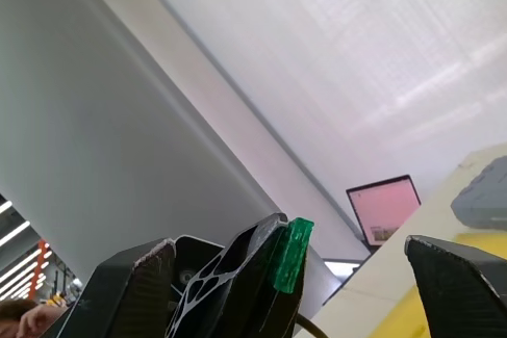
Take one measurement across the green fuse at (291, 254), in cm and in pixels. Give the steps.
Actual span: about 2.0 cm
Edges: (279, 292), (303, 218)
Span in pixels = sqrt((303 - 279)^2 + (292 - 218)^2) = 78 px
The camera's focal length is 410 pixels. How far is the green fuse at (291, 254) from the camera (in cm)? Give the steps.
Depth = focal length * actual span / span in pixels = 410 * 2.0 / 78 = 10.5 cm
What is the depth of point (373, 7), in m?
0.913
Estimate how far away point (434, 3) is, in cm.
81.2
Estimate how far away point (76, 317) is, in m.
0.064
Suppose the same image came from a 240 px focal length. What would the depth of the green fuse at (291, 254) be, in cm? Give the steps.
Depth = focal length * actual span / span in pixels = 240 * 2.0 / 78 = 6.2 cm
